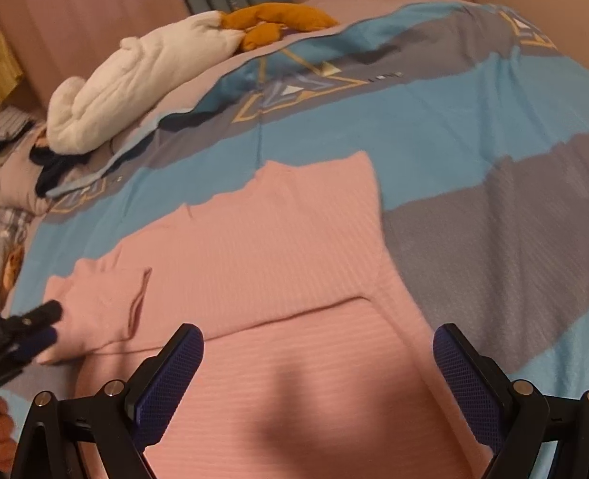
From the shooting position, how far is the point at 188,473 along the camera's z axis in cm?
15.3

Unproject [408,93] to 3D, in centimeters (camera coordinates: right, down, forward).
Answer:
(16.1, -21.4, 36.4)

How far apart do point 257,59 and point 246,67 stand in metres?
0.026

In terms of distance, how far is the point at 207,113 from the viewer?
1.754 feet

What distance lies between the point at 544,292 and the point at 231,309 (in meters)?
0.235

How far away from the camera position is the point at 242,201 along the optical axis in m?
0.317

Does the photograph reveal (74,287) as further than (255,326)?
Yes

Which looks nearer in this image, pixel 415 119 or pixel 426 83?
pixel 415 119

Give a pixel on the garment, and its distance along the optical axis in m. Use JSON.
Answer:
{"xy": [274, 250], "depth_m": 0.250}

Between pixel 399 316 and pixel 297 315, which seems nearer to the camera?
pixel 399 316

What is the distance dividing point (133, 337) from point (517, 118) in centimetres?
48.8

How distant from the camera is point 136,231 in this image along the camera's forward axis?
0.374 m

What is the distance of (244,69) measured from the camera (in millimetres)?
490

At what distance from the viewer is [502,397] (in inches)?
2.22

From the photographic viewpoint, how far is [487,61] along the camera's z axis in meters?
0.335

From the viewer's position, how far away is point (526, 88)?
27.6 centimetres

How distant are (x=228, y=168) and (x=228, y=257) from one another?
0.165 meters

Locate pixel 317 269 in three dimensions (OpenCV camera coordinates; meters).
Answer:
(0.018, 0.023, 0.221)
